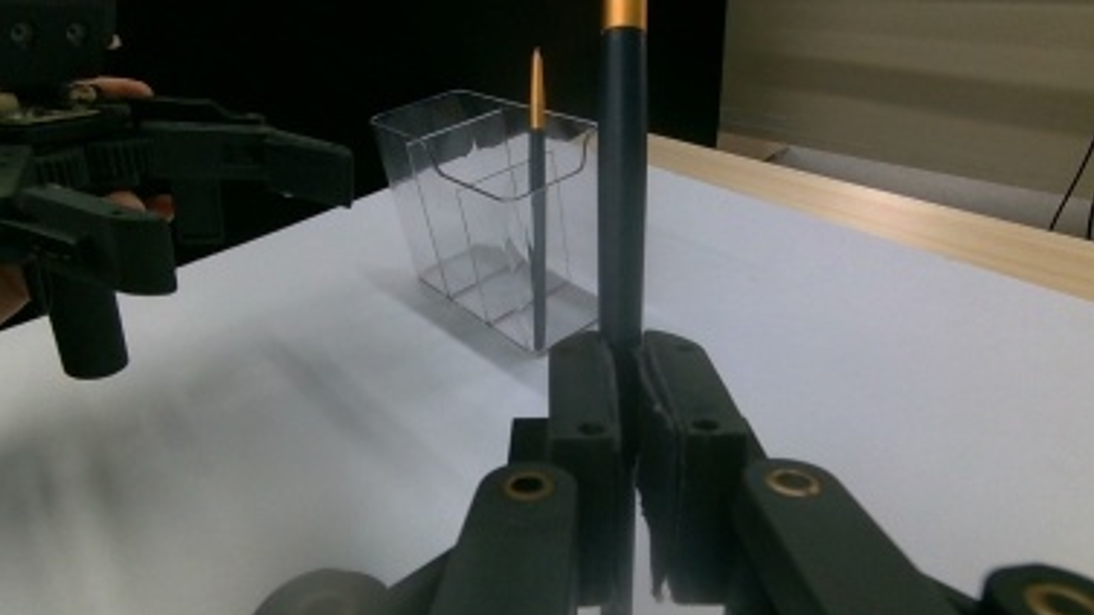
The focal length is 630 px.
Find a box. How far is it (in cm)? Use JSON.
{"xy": [488, 219], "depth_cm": 28.6}
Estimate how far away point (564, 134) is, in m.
0.301
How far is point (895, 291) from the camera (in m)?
0.320
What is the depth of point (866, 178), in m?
1.394
